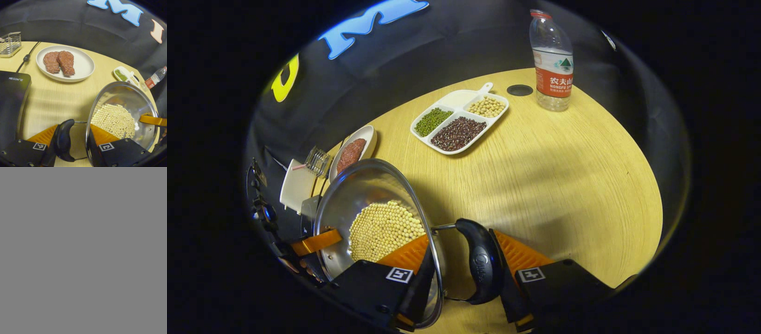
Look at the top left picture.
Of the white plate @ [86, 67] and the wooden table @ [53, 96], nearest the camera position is the wooden table.
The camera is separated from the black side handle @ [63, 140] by 0.08 meters.
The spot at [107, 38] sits 0.43 meters from the camera.
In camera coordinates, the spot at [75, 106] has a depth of 0.21 meters.
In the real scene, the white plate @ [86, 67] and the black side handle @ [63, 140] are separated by 0.29 meters, point to point.
